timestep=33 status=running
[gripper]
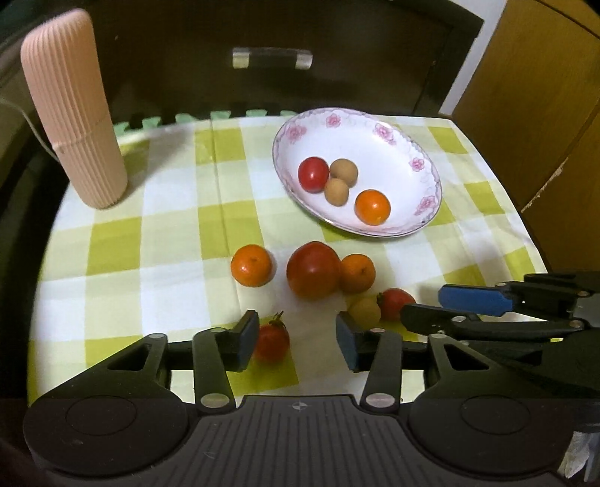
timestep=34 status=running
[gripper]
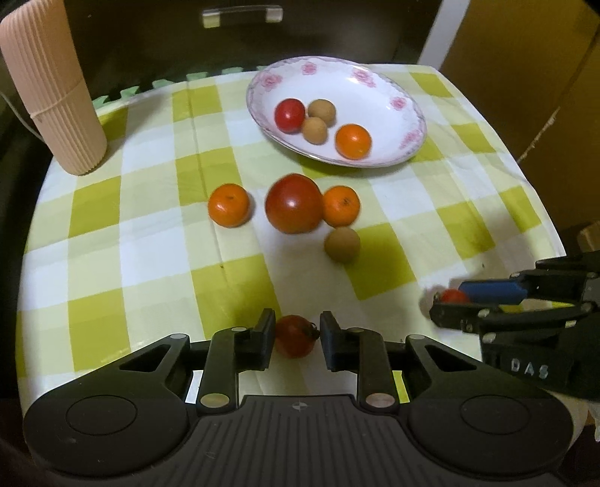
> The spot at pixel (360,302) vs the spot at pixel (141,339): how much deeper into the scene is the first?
35 mm
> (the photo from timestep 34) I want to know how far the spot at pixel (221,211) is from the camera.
194 mm
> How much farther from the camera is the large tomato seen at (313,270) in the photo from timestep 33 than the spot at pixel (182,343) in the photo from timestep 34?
114 mm
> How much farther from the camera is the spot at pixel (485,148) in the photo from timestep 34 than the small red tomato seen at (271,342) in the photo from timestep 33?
113 mm
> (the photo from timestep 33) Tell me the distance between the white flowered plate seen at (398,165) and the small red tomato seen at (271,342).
248 mm
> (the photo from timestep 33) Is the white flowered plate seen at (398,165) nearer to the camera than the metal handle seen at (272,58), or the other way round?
the metal handle
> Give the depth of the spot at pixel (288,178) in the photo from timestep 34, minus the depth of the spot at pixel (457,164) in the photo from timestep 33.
-151 mm
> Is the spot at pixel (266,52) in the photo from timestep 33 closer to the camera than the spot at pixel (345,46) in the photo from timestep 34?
yes
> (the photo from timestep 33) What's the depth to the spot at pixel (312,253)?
205 mm
